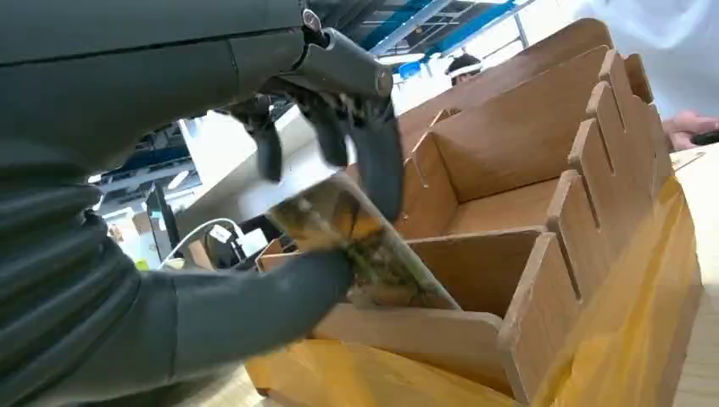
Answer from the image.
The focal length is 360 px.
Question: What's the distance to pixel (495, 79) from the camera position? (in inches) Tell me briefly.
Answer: 8.5 in.

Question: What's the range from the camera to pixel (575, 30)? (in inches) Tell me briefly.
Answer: Around 7.5 in.

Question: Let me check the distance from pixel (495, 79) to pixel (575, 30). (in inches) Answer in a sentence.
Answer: It comes to 1.8 in.

